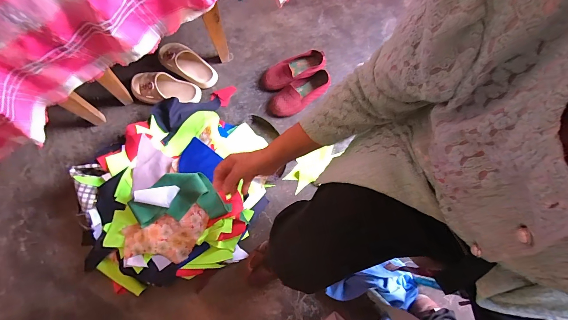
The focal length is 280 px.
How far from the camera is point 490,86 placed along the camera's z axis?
227mm

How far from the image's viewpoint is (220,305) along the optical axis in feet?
2.44

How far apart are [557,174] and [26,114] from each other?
0.84 m

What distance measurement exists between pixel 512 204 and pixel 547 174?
87 mm

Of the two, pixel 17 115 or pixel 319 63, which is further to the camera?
pixel 319 63

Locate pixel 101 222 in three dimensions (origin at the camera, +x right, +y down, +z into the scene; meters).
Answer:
(-0.480, 0.164, 0.723)

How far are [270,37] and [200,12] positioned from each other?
1.613 ft

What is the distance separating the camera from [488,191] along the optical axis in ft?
0.85

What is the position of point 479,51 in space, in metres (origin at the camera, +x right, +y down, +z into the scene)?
(0.147, -0.082, 0.206)

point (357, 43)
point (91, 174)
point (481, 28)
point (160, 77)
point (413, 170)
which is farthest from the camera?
point (357, 43)

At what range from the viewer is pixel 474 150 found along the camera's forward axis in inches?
10.16

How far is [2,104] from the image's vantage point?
1.758 feet

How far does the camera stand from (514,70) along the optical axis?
0.21 m

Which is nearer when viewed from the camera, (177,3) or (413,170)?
(413,170)

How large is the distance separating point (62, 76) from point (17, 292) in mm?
610

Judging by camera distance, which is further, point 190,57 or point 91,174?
point 190,57

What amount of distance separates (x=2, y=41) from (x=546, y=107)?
71.8cm

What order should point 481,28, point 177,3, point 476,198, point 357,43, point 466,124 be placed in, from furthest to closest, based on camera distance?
point 357,43
point 177,3
point 476,198
point 466,124
point 481,28

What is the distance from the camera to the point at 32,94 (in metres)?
0.59

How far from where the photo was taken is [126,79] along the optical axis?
94.9 cm

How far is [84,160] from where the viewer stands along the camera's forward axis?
0.84 m

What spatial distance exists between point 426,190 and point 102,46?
2.112ft

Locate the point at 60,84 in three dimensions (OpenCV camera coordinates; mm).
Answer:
(-474, -160, 585)
